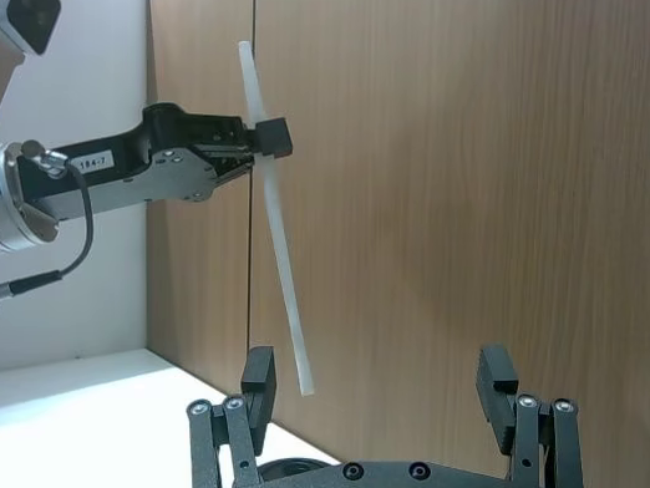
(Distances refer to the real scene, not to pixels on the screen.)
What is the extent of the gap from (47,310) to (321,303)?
1.819 ft

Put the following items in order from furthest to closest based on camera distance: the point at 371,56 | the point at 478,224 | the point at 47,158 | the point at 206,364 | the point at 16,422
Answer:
the point at 206,364 → the point at 16,422 → the point at 371,56 → the point at 478,224 → the point at 47,158

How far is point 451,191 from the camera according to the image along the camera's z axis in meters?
0.444

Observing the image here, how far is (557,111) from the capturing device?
14.58 inches

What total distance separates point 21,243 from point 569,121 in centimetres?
40.8

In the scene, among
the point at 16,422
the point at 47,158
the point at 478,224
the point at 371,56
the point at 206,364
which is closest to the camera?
the point at 47,158

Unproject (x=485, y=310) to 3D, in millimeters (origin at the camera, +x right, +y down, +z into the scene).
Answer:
(139, 58, 419)

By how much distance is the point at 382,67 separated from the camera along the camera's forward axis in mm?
505

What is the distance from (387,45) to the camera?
500 millimetres

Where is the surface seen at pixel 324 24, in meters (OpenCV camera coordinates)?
(0.000, -0.253, 0.570)

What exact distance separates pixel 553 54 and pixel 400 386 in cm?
33.1

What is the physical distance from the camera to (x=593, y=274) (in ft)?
1.148

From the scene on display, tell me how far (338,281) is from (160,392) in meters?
0.387

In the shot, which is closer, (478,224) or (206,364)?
(478,224)

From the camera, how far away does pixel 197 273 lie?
82.3 cm

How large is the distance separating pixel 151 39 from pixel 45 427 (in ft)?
2.249

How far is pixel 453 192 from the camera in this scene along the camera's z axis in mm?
442

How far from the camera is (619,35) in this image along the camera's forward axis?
0.337 metres

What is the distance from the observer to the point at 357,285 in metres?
0.538

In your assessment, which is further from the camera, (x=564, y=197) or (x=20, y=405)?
(x=20, y=405)

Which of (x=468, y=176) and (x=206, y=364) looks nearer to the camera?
(x=468, y=176)

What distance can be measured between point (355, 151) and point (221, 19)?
36.3 cm

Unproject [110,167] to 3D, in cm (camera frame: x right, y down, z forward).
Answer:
(-14.6, -5.2, 34.2)
